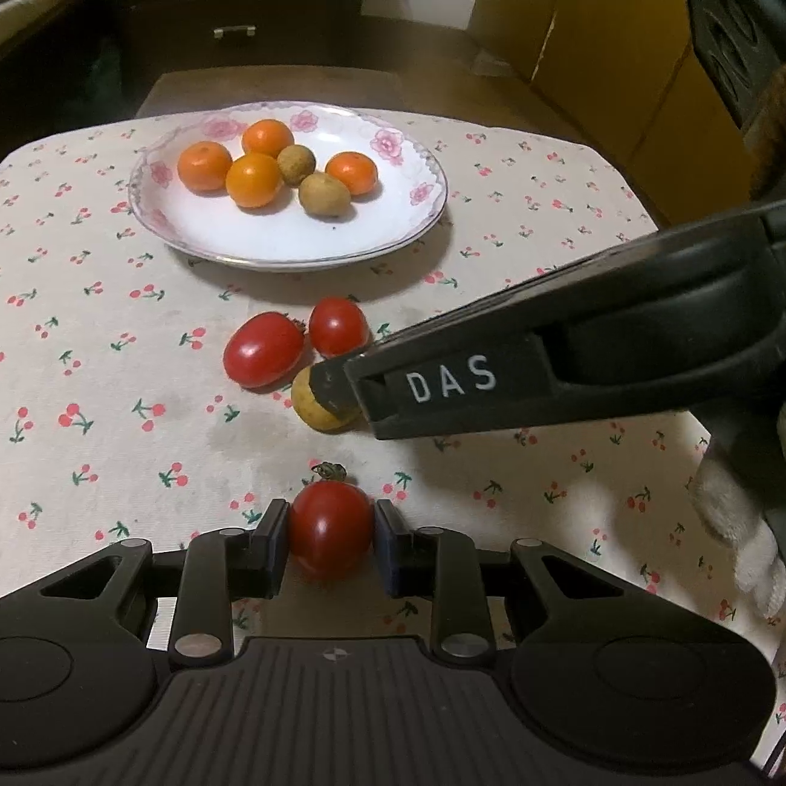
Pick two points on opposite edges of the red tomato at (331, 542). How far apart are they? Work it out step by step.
True size: about 3.3 cm
Endpoints: (331, 479), (331, 578)
Size in the image = 578 - 479 = 99 px
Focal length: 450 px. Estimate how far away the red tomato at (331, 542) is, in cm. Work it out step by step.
Depth = focal length * true size / size in the image = 450 * 3.3 / 99 = 15.0 cm
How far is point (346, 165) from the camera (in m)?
0.246
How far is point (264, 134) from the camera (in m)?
0.252
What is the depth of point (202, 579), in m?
0.082
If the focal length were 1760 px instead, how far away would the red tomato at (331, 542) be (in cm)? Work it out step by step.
Depth = focal length * true size / size in the image = 1760 * 3.3 / 99 = 58.7 cm
